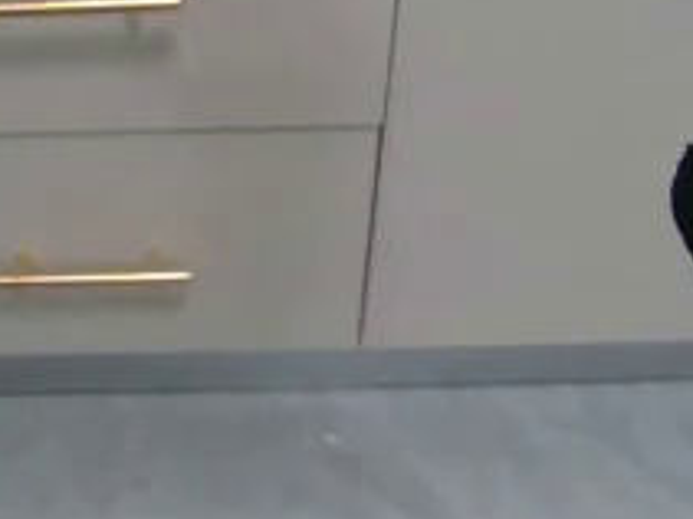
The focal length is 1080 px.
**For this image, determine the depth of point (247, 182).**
76.0 cm

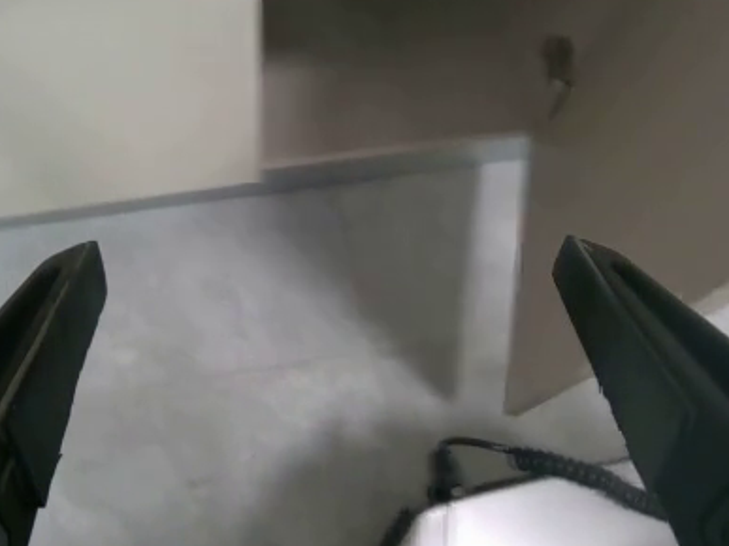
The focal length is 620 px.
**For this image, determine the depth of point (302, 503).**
74.5 cm

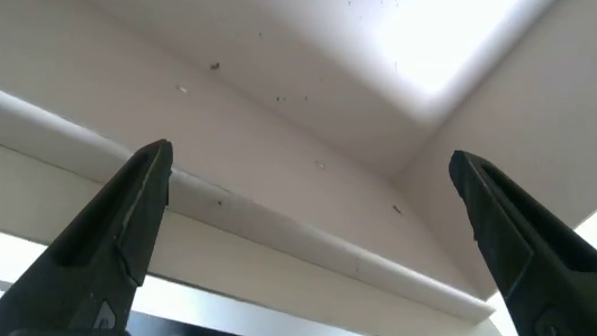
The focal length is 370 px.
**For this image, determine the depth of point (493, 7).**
27.2 cm

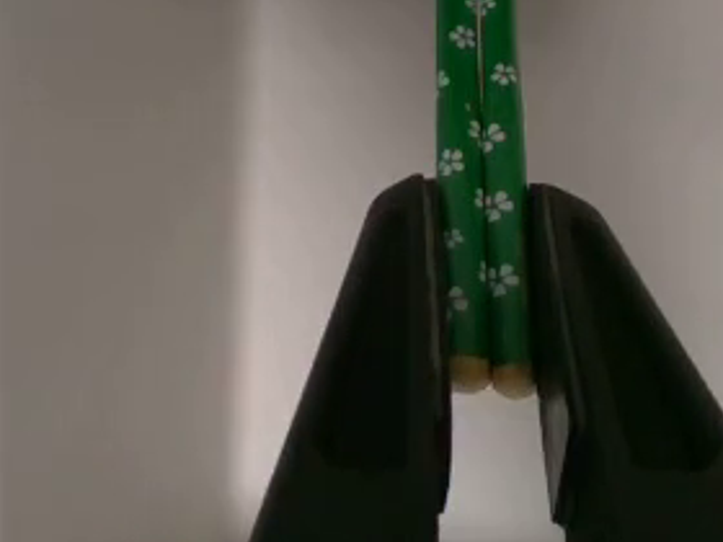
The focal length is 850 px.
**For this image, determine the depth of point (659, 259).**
26.5 cm

